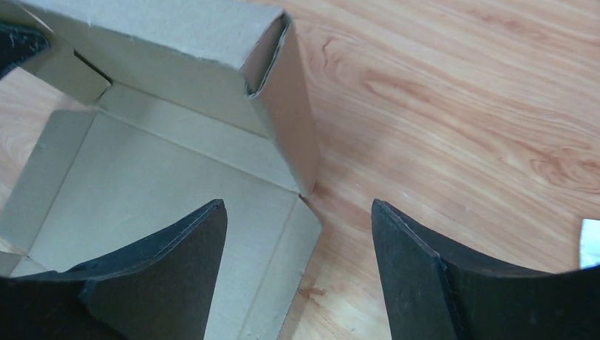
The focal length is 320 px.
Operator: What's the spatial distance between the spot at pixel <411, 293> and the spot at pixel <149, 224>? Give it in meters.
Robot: 0.216 m
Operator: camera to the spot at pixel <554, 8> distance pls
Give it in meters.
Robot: 0.224 m
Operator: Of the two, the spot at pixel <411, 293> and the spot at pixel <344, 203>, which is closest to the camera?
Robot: The spot at pixel <411, 293>
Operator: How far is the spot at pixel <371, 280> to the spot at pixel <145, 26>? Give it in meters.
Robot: 0.197 m
